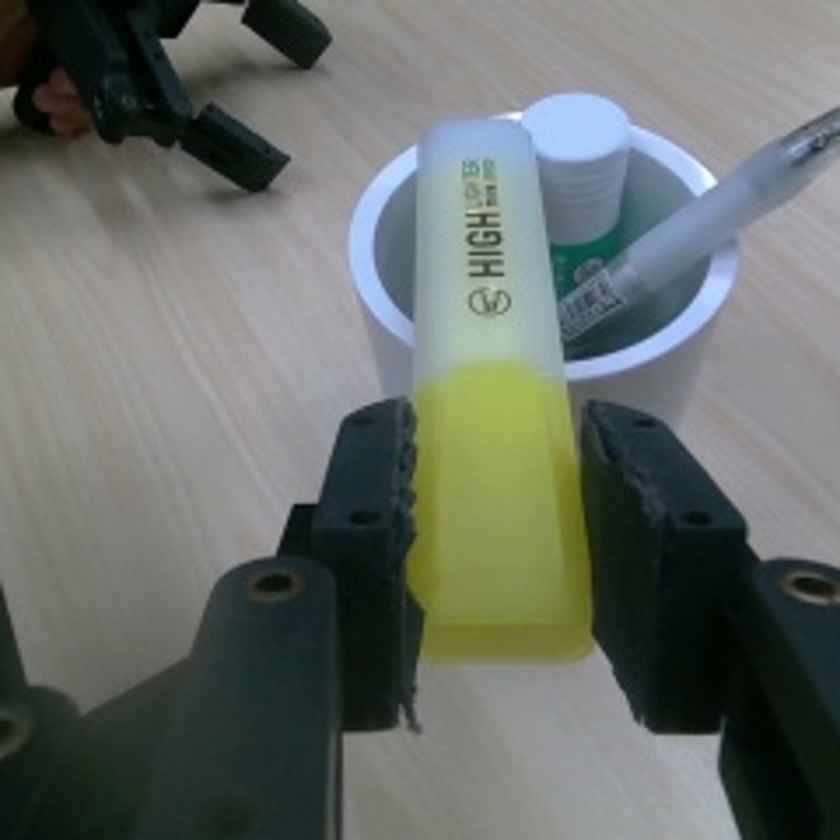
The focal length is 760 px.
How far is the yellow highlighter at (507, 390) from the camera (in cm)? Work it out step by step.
Actual size ~ 2.2 cm
Opposite edges: (416, 395), (566, 387)
Size in the image = sqrt((566 - 416)**2 + (395 - 387)**2) = 150 px
Distance = focal length * actual size / size in the image = 760 * 2.2 / 150 = 11.1 cm
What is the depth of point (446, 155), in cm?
16.8
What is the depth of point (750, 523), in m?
0.227
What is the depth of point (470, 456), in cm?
10.1
